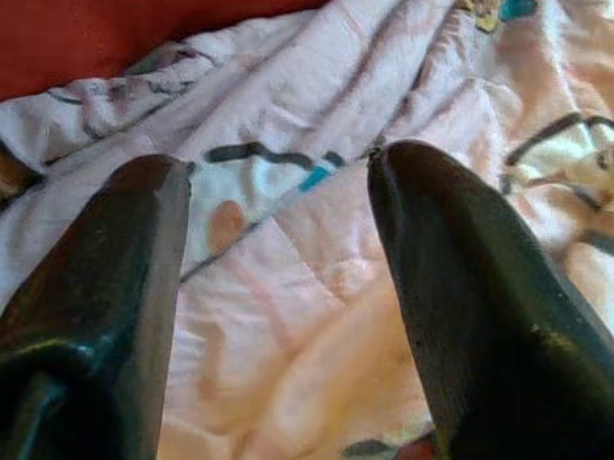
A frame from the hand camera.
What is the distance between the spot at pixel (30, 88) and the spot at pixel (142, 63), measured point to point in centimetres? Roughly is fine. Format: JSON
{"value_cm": 9}
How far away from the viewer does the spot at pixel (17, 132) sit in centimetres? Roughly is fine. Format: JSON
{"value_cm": 33}
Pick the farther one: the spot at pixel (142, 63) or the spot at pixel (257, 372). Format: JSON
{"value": "spot at pixel (142, 63)"}
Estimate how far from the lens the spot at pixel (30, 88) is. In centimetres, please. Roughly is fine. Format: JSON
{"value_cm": 34}
